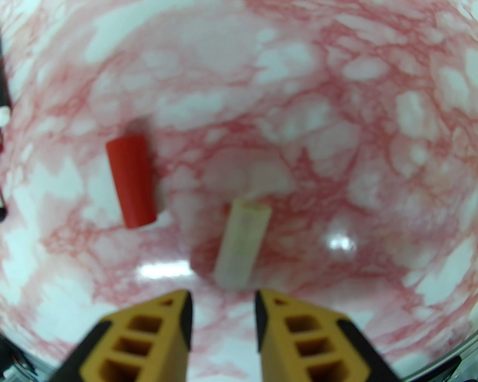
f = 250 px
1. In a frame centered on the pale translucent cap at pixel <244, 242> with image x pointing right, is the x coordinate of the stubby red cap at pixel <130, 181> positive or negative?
negative
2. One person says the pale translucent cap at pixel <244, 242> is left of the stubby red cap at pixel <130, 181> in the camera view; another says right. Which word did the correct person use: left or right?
right
